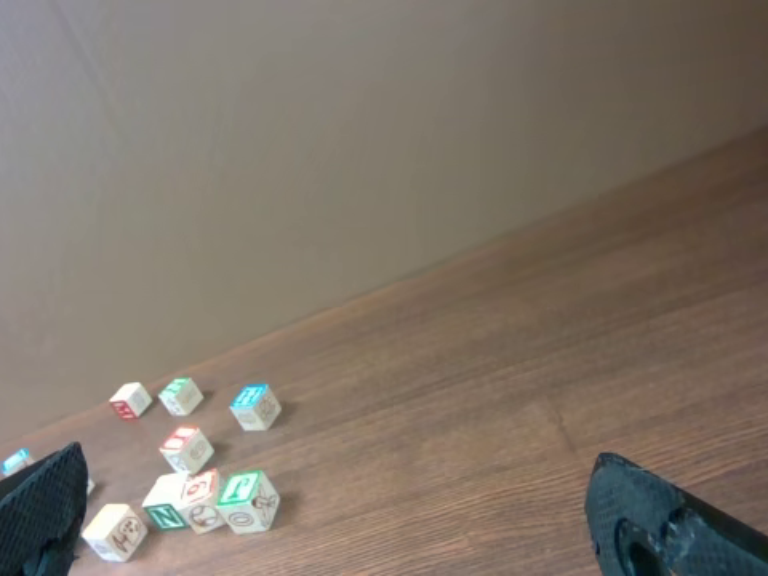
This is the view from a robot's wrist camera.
Q: How wide does the hand have to open to take the airplane cube @ 248,501?
A: Roughly 4.2 centimetres.
